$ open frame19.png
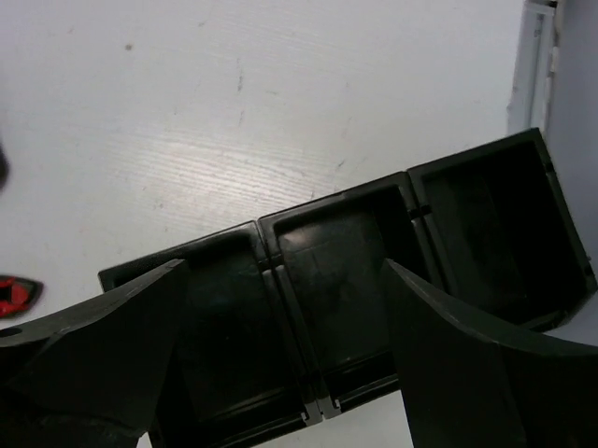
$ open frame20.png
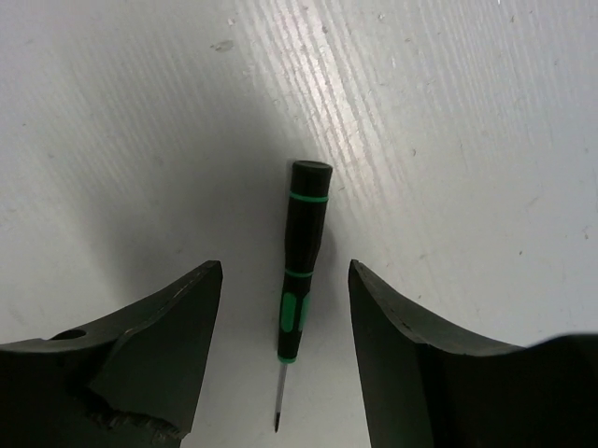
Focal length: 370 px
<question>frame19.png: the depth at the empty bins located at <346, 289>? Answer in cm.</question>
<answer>about 34.9 centimeters</answer>
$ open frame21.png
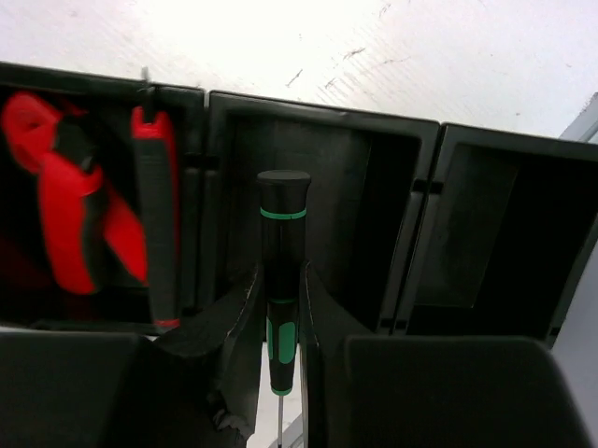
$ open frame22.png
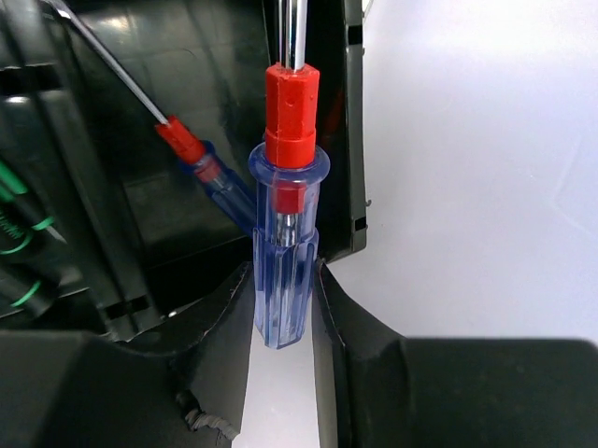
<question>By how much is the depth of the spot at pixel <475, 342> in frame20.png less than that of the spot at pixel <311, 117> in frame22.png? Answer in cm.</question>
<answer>2.2 centimeters</answer>
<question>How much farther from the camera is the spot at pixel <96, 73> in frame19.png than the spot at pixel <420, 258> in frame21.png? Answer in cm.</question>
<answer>13.1 centimeters</answer>
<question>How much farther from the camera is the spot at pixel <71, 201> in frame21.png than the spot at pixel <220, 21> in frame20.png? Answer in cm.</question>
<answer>3.7 centimeters</answer>
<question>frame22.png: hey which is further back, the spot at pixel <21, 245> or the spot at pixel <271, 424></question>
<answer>the spot at pixel <271, 424></answer>
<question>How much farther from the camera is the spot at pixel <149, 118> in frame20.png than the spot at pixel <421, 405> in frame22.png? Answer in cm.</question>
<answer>11.9 centimeters</answer>
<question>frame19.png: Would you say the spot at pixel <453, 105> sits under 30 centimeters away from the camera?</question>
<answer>no</answer>
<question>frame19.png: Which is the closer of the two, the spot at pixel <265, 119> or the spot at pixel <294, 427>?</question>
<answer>the spot at pixel <294, 427></answer>
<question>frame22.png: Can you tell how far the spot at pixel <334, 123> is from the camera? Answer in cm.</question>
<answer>about 17.1 centimeters</answer>
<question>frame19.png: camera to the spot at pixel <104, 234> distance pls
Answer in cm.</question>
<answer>about 33.8 centimeters</answer>
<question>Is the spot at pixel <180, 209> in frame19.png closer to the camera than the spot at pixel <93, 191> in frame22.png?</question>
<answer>no</answer>
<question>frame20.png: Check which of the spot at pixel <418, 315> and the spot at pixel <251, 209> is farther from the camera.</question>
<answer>the spot at pixel <251, 209></answer>
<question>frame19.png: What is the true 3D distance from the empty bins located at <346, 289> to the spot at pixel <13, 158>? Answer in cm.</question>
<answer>about 33.4 centimeters</answer>
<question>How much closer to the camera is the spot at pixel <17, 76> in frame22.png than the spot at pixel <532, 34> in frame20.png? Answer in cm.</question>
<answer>4.6 centimeters</answer>
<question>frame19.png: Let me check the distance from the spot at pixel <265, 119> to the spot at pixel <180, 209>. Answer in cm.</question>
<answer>about 11.9 centimeters</answer>
